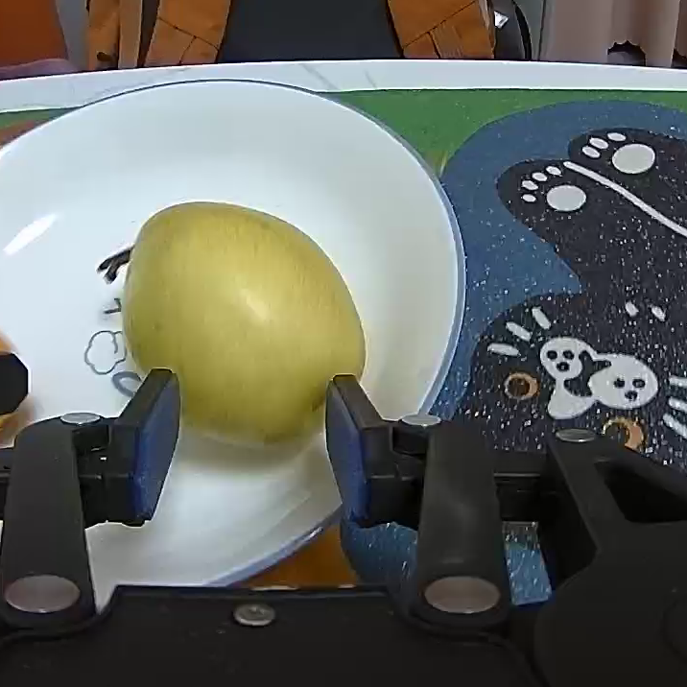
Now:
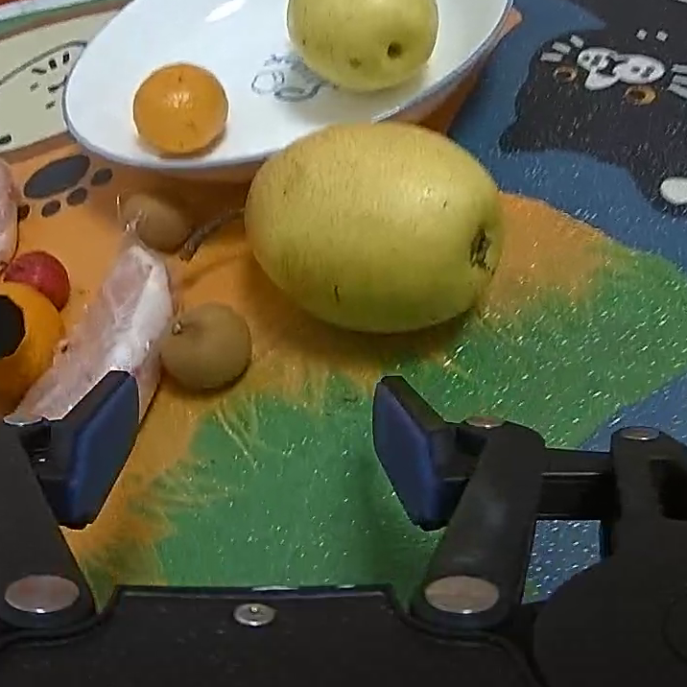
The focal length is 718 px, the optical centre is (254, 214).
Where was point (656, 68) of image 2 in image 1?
[648, 381]
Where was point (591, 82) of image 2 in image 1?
[556, 405]
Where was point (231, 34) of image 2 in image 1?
[67, 248]
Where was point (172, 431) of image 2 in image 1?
out of view
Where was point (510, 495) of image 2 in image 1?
on the gripper
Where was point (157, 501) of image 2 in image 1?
out of view
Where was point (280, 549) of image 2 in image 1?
out of view
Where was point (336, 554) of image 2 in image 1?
out of view
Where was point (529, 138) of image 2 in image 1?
hidden
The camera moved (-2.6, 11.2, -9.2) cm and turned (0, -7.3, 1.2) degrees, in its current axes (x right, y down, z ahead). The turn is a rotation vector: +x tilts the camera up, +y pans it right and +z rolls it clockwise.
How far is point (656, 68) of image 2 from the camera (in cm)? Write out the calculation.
Match in image 1: (648, 381)
Lens distortion: too large to triangulate
Estimated depth ~ 27.0 cm
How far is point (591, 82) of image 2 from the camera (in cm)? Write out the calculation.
Match in image 1: (556, 405)
Lens distortion: too large to triangulate
Estimated depth ~ 27.7 cm
